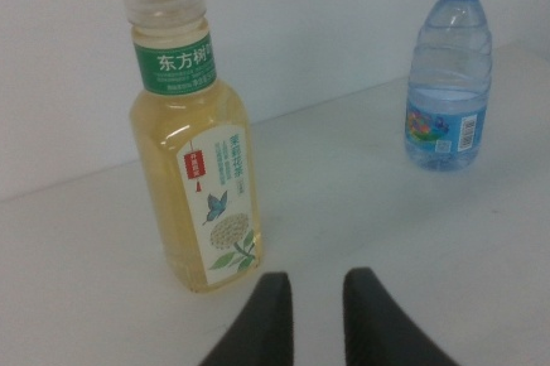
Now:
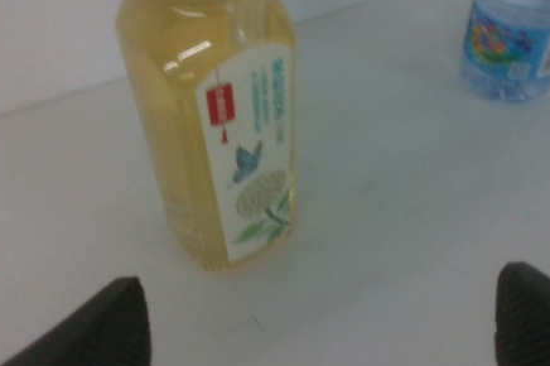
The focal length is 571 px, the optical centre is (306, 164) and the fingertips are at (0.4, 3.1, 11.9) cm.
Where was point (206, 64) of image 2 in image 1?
[184, 139]
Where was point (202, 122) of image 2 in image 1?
[182, 176]
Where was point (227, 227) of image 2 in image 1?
[204, 256]
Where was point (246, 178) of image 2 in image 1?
[217, 218]
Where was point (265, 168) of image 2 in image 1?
[231, 211]
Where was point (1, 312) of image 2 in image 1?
[43, 320]
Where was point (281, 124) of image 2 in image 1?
[241, 179]
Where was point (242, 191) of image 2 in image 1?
[214, 228]
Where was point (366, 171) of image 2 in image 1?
[322, 222]
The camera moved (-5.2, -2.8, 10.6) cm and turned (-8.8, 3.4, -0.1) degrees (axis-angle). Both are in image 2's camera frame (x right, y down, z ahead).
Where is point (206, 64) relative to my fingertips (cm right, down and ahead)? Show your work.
Match in image 1: (184, 139)
Lens distortion: small
Without the rotation = (184, 139) rotated by (8.8, -3.4, 0.1) degrees = (145, 49)
Disparity in x = 145 − 206 = -61 px
Pixels from centre = 145 − 306 = -161 px
Depth = (focal length × move right − pixels from centre × move ahead) ÷ disparity = (571 × (-5.2) − (-161) × 10.6) ÷ (-61) = (-2969.2 − (-1706.6)) ÷ (-61) = -1262.6 ÷ (-61) = 20.7 cm
Right of the camera = (x − centre x) × depth ÷ focal length = (206 − 306) × 20.7 ÷ 571 = -3.6 cm
Down from the camera = (y − centre y) × depth ÷ focal length = (64 − 164) × 20.7 ÷ 571 = -3.6 cm
Offset = (right, down, depth) − fingertips = (-3.6, -3.6, 20.7) − (0.4, 3.1, 11.9) = (-4.0, -6.7, 8.8) cm
Between the fingers? no
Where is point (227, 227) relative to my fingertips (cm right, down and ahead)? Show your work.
Match in image 1: (204, 256)
Lens distortion: small
Without the rotation = (204, 256) rotated by (8.8, -3.4, 0.1) degrees = (170, 168)
Disparity in y = 168 − 227 = -59 px
Pixels from centre = 168 − 164 = 4 px
Depth = (focal length × move down − pixels from centre × move ahead) ÷ disparity = (571 × (-2.8) − 4 × 10.6) ÷ (-59) = (-1598.8 − 42.4) ÷ (-59) = -1641.2 ÷ (-59) = 27.8 cm
Right of the camera = (x − centre x) × depth ÷ focal length = (227 − 306) × 27.8 ÷ 571 = -3.8 cm
Down from the camera = (y − centre y) × depth ÷ focal length = (227 − 164) × 27.8 ÷ 571 = 3.1 cm
Offset = (right, down, depth) − fingertips = (-3.8, 3.1, 27.8) − (0.4, 3.1, 11.9) = (-4.2, 0.0, 15.9) cm
Between the fingers? no
